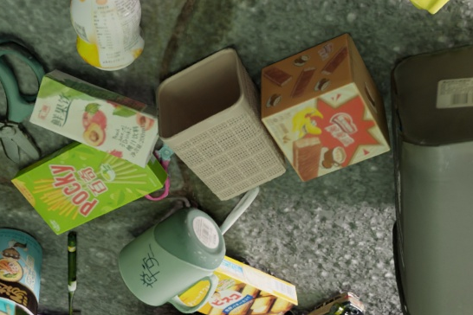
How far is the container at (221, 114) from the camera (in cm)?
77.9
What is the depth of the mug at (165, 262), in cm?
93.1
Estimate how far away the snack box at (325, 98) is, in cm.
76.4
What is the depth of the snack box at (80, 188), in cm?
87.1
